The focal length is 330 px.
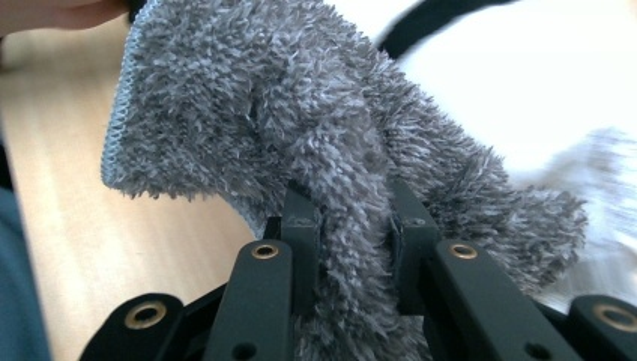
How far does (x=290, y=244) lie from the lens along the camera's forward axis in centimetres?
7.7

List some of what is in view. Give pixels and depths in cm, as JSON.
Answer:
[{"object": "cloth", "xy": [301, 151], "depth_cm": 9.0}]

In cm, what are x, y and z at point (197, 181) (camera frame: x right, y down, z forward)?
(-4.0, 0.0, 10.8)

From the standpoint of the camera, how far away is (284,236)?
0.076m

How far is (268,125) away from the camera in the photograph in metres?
0.094

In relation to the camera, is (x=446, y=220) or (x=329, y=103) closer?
(x=329, y=103)

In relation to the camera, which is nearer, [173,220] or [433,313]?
[433,313]

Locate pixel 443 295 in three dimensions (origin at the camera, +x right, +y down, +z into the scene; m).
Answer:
(0.025, 0.023, 0.064)

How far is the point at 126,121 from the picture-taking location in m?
0.096

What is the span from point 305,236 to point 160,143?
5.9cm

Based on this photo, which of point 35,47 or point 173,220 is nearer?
point 173,220

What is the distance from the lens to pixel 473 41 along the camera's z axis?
0.300 m

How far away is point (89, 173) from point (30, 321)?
10.2cm

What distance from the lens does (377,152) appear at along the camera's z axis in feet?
0.306

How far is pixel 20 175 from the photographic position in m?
0.244

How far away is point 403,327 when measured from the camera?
8.0 cm

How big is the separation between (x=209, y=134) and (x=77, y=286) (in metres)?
0.183

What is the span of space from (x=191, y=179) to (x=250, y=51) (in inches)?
1.78
